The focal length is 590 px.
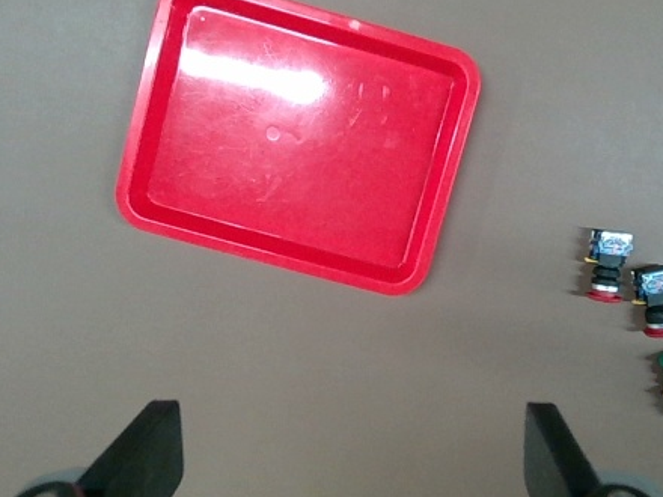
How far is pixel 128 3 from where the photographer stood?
61.2cm

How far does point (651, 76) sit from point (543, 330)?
1.002ft

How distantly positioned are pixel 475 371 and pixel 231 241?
0.309 meters

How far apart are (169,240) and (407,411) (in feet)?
1.079

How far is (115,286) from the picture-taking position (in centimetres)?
66.7

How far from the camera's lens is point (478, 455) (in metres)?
0.680

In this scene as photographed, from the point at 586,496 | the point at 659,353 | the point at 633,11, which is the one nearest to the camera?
the point at 586,496

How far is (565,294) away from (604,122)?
0.196m

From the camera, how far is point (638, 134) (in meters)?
0.604

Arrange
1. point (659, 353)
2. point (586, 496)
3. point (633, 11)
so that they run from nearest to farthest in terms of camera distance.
1. point (586, 496)
2. point (633, 11)
3. point (659, 353)

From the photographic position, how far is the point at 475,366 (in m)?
0.661

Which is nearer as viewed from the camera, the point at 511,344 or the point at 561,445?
the point at 561,445

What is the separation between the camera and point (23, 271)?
0.670 m

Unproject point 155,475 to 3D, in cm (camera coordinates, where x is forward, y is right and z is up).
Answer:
(14.4, -4.1, -5.3)

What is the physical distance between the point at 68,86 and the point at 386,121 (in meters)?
0.336

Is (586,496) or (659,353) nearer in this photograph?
(586,496)

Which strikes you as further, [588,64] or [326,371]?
[326,371]

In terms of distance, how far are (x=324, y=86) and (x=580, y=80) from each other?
0.906 ft

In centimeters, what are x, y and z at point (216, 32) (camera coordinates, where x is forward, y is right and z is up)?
(61.1, -11.9, 22.6)

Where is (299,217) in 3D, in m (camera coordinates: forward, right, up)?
(0.641, -0.034, 0.034)

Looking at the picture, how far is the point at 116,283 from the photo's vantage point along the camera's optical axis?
26.26 inches

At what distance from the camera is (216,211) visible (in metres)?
0.644

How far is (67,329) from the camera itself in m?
0.680
